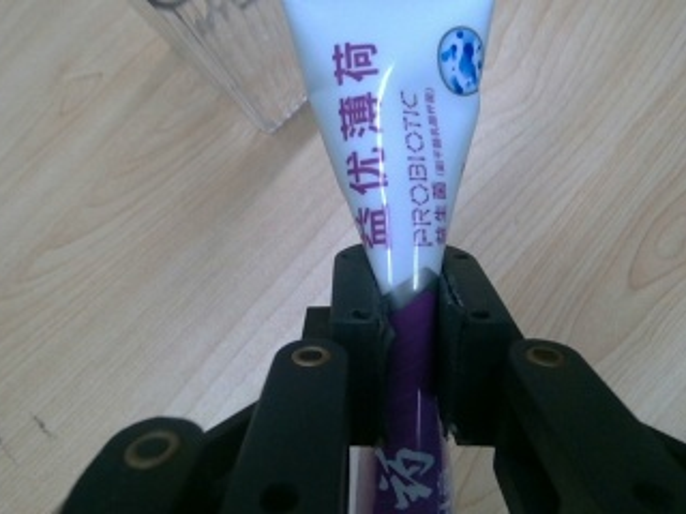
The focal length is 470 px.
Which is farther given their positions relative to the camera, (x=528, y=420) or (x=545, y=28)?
(x=545, y=28)

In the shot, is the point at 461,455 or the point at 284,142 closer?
the point at 461,455

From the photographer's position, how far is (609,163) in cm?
21.8

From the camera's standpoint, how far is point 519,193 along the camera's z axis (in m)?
0.22

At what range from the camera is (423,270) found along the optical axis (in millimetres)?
88

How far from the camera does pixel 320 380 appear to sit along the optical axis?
0.219 feet

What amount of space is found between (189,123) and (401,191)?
0.636 ft

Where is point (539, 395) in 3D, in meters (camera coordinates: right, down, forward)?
(0.027, 0.019, 0.063)

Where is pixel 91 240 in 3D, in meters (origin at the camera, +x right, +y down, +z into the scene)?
(-0.130, -0.008, 0.243)

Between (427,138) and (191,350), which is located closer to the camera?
(427,138)

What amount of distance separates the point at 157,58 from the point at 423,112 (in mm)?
221

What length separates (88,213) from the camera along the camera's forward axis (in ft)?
0.80

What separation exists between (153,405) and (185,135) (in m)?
0.14

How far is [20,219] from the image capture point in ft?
0.82

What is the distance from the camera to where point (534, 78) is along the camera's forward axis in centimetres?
22.8

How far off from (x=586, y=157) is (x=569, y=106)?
1.07 inches

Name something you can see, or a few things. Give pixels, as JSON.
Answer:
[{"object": "clear plastic box", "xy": [221, 58]}]

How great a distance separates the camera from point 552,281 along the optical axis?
213mm
